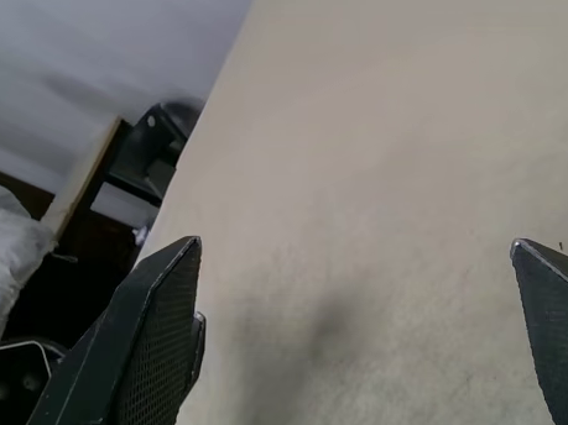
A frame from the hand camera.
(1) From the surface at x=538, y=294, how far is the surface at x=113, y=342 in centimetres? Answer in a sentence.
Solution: The distance of the surface at x=538, y=294 from the surface at x=113, y=342 is about 7.6 centimetres.
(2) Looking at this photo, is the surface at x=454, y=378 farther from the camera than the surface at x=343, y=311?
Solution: no
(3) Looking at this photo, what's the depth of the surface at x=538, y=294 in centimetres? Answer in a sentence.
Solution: Looking through the camera, the surface at x=538, y=294 is about 9.3 centimetres away.
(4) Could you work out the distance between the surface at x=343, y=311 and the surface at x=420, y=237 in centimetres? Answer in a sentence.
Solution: In the real scene, the surface at x=343, y=311 and the surface at x=420, y=237 are separated by 5.6 centimetres, point to point.
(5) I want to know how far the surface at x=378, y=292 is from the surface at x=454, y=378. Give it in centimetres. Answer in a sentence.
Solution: The estimated distance from the surface at x=454, y=378 to the surface at x=378, y=292 is 6.3 centimetres.
